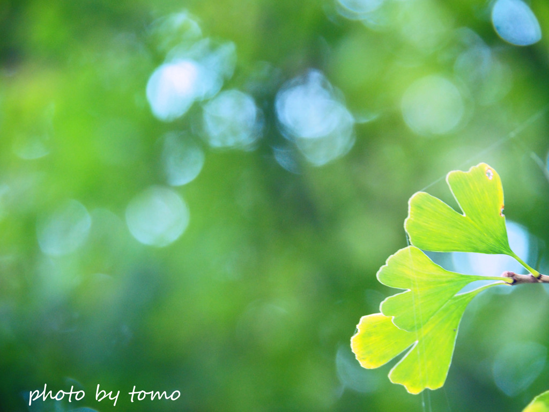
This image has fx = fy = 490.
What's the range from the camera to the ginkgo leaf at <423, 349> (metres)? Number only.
0.222
